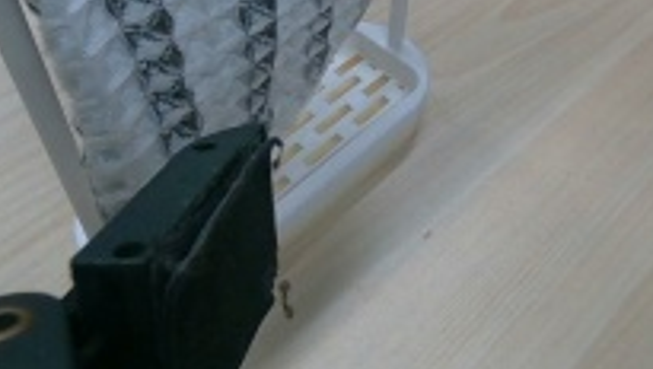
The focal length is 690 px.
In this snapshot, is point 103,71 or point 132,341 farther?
point 103,71

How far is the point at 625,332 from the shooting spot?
0.886ft

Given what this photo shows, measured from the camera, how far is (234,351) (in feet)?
0.275

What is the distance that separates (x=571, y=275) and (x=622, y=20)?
17.4 cm

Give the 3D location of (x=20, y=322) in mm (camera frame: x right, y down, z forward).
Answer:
(-26, 12, 68)

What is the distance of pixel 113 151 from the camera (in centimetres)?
16.9

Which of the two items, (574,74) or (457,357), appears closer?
(457,357)

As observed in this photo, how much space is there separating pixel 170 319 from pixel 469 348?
21.6 centimetres

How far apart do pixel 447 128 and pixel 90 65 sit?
0.204m

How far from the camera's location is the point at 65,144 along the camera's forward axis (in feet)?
0.608

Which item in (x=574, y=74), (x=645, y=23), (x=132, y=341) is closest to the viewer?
(x=132, y=341)

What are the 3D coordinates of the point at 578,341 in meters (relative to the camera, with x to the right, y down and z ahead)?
(0.100, 0.063, 0.268)

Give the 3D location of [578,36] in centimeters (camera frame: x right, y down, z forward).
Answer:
(14.1, -8.3, 36.5)

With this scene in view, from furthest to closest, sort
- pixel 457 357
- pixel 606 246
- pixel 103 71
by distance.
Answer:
pixel 606 246
pixel 457 357
pixel 103 71

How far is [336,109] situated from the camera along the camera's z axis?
0.317 m

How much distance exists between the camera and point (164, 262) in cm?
7.0

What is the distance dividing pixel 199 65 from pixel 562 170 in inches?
7.78

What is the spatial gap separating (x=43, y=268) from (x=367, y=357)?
12.7cm

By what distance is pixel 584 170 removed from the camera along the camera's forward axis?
314 millimetres

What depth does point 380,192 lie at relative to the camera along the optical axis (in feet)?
1.005

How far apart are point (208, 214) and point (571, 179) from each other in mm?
265

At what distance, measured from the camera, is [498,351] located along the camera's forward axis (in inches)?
10.49

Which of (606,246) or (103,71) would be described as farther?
(606,246)
